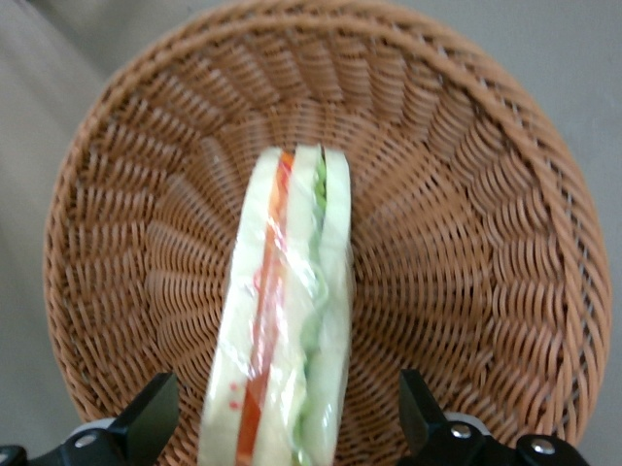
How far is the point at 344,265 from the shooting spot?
6.46 inches

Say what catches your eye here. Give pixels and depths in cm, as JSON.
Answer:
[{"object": "sandwich", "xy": [287, 321], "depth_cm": 14.1}]

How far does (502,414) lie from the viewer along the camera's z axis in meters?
0.182

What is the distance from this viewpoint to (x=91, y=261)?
23.8 cm

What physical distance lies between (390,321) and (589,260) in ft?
0.339

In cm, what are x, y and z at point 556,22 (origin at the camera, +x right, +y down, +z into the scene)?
(12.9, -11.5, 19.9)

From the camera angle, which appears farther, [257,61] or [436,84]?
[257,61]

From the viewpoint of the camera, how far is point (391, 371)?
0.724 feet

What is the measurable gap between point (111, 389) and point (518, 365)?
0.234 meters

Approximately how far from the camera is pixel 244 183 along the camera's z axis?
23.0 cm

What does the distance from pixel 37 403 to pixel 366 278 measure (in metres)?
0.297

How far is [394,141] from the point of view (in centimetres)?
21.2

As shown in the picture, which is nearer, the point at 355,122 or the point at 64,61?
the point at 355,122

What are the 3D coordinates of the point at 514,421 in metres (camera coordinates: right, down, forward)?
(0.094, 0.086, 0.175)

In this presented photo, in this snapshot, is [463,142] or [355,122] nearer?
[463,142]

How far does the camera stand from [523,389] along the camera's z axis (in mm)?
175

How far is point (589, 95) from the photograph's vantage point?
19.8 centimetres

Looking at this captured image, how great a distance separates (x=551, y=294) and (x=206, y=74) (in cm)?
20.3
